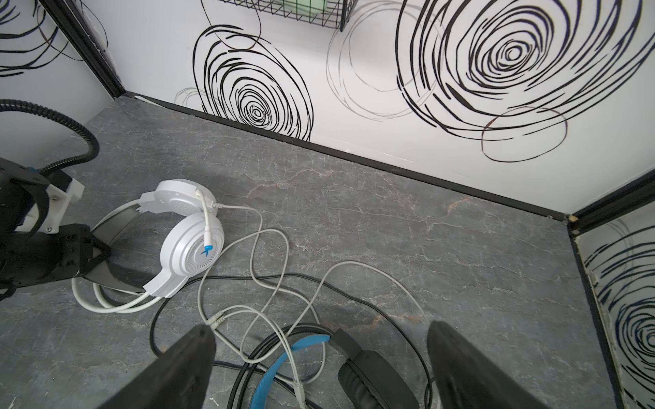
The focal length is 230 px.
Vertical direction in the photo, the perforated ear cup near (353, 385) to the white headphones near (192, 246): up.
For the white headphones near (192, 246) to be centred across the width of the image, it must move to the right.
Which way the white headphones near (192, 246) moves to reach the perforated ear cup near (353, 385), left or right in the image: right.
